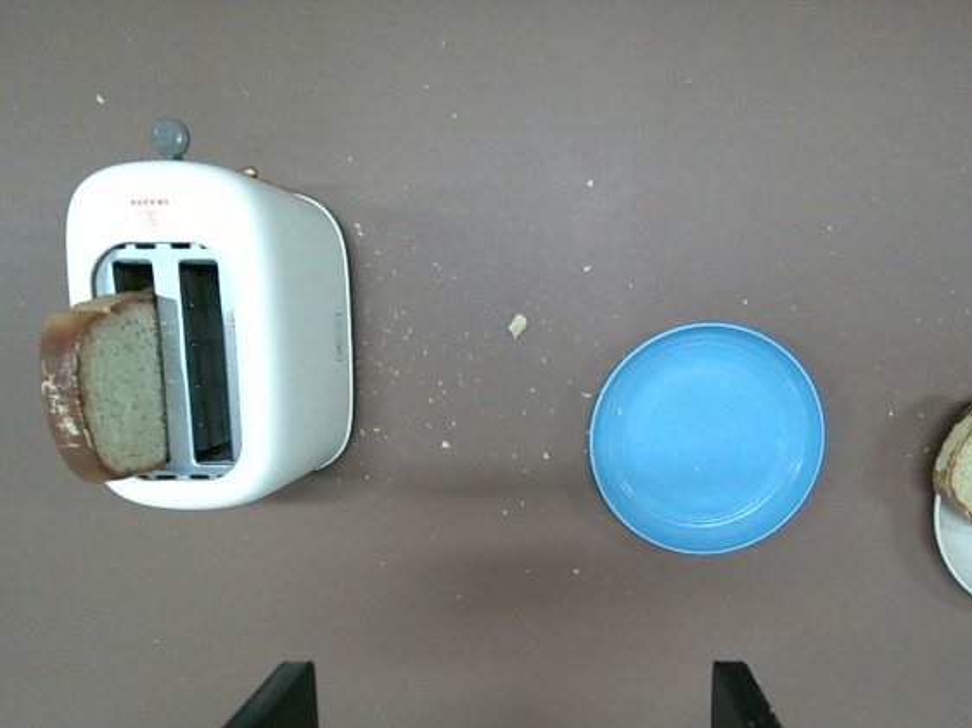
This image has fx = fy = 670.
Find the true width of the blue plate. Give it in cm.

19.8 cm.

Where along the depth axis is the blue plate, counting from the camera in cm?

58.1 cm.

